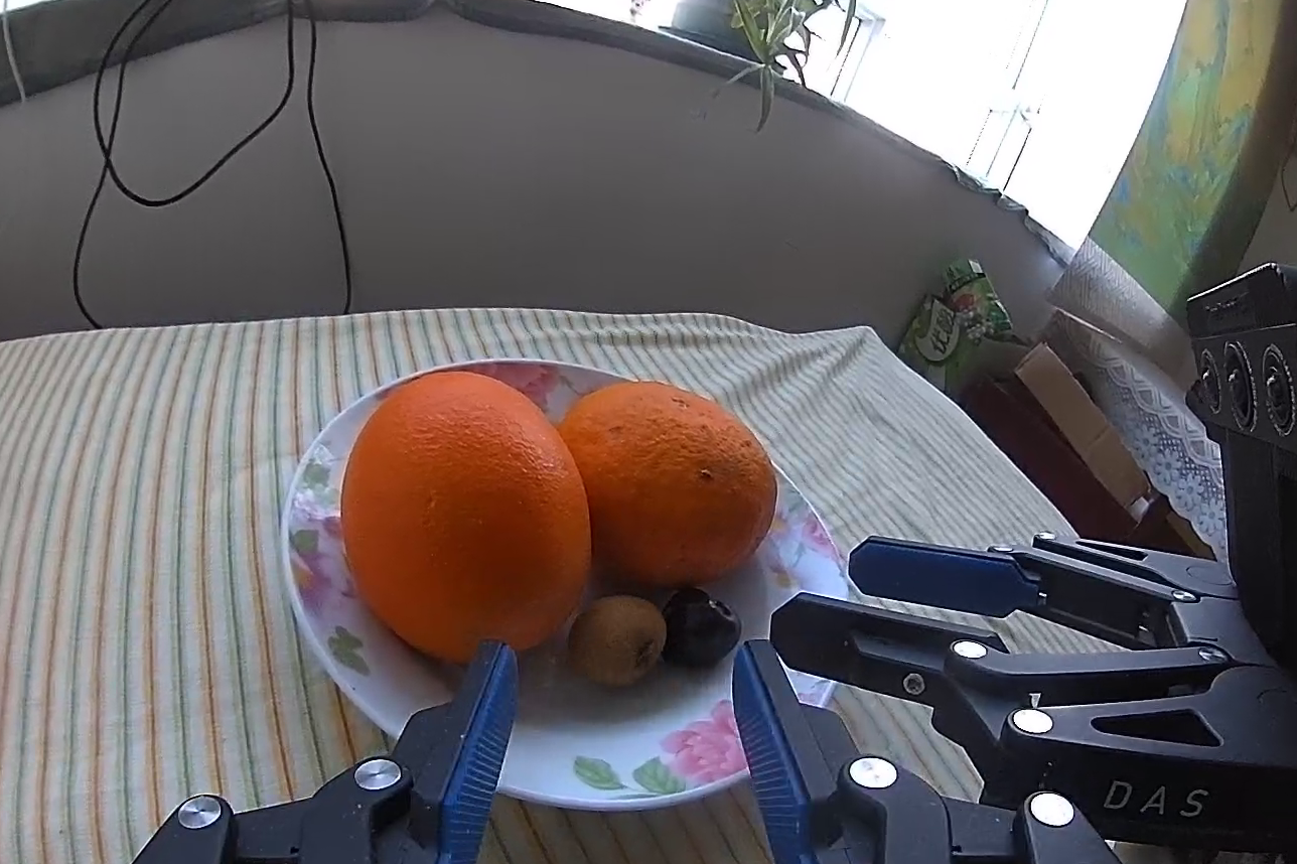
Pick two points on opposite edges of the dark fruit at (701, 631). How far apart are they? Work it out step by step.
Physical size: about 2.3 cm
Endpoints: (700, 590), (703, 668)
Size in pixels = sqrt((703 - 700)^2 + (668 - 590)^2) = 78 px
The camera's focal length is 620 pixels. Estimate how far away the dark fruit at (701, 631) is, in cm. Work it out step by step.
Distance = focal length * physical size / size in pixels = 620 * 2.3 / 78 = 18.3 cm
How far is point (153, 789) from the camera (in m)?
0.110
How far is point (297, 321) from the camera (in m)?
0.274
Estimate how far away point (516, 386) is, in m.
0.238
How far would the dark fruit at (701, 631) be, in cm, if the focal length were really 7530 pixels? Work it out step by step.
Distance = focal length * physical size / size in pixels = 7530 * 2.3 / 78 = 222.0 cm
